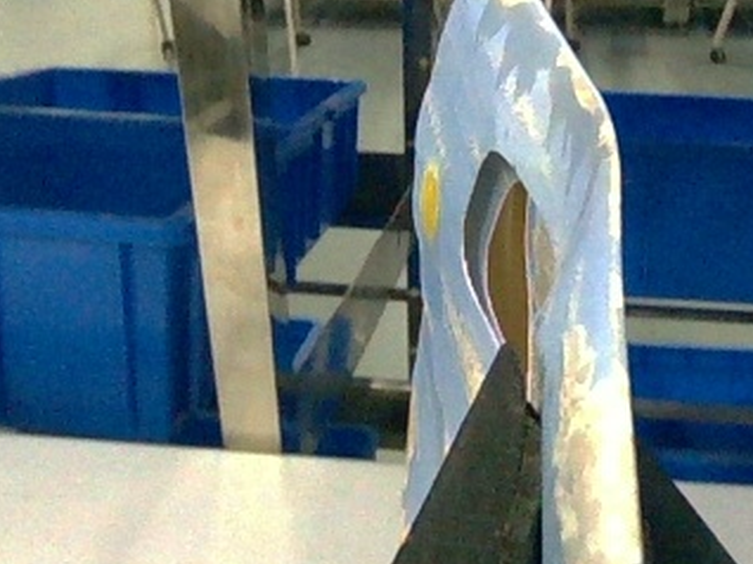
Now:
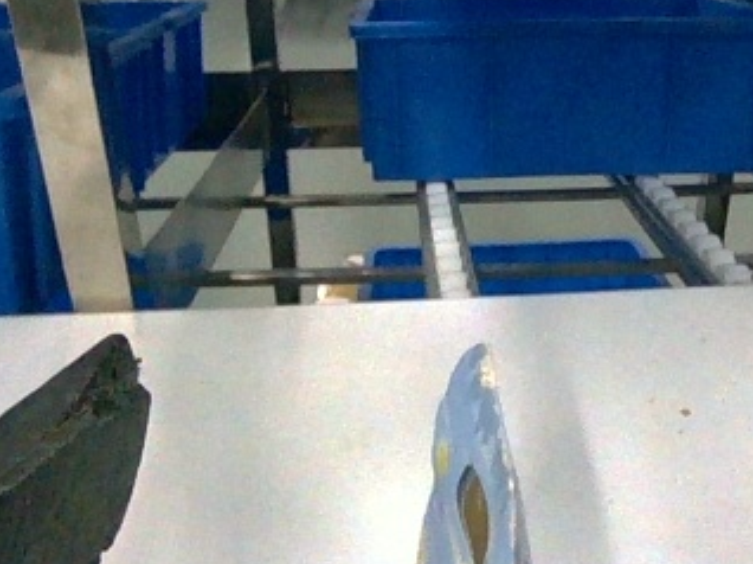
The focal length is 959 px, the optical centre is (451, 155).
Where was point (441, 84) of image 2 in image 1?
hidden
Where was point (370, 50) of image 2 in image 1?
hidden
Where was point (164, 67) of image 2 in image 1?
[322, 155]
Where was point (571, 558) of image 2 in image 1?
out of view
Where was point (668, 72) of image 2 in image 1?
out of view
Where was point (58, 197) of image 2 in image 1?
[218, 339]
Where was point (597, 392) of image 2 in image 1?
out of view
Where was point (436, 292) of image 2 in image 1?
hidden
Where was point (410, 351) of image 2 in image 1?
hidden
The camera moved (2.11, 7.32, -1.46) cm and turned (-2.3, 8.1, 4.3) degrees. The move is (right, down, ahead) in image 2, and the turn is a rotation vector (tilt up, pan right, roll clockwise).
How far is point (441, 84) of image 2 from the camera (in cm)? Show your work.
Match in image 1: hidden, so can't triangulate
Depth ~ 98.7 cm
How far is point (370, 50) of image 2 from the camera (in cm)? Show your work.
Match in image 1: hidden, so can't triangulate
Depth ~ 97.5 cm
